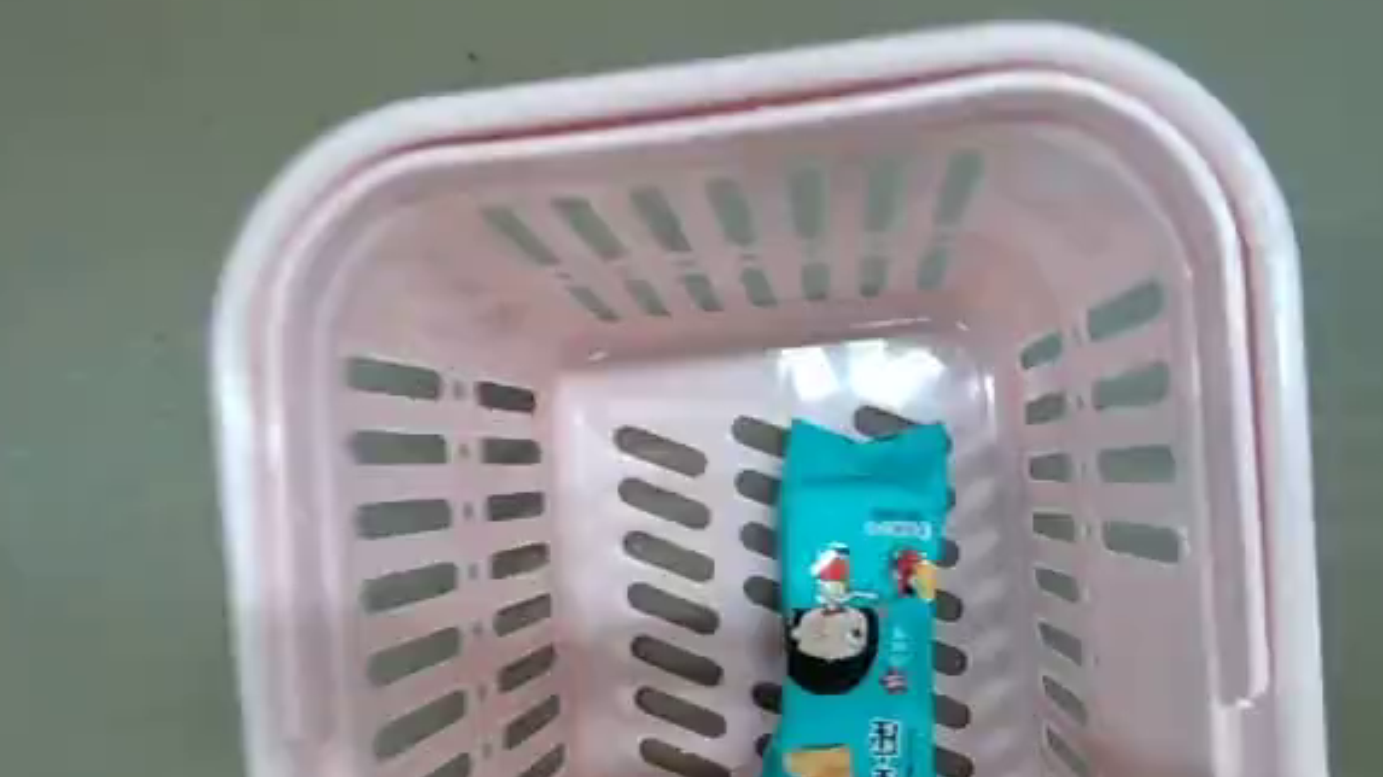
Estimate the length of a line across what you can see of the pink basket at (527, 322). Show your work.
True size ≈ 19.6 cm
Opposite edges: (237, 620), (1308, 518)
Size in the image = sqrt((1308 - 237)^2 + (620 - 518)^2) = 1076 px
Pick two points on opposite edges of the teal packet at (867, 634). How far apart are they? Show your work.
True size ≈ 4.4 cm
Opposite edges: (786, 632), (933, 637)
Size in the image = sqrt((933 - 786)^2 + (637 - 632)^2) = 147 px
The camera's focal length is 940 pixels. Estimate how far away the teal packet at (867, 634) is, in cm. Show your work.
Depth = focal length * true size / size in the image = 940 * 4.4 / 147 = 28.1 cm
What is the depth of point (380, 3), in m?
0.33
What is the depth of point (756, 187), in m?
0.19
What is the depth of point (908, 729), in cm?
28.0
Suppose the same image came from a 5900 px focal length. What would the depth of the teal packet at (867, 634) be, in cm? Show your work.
Depth = focal length * true size / size in the image = 5900 * 4.4 / 147 = 176.6 cm
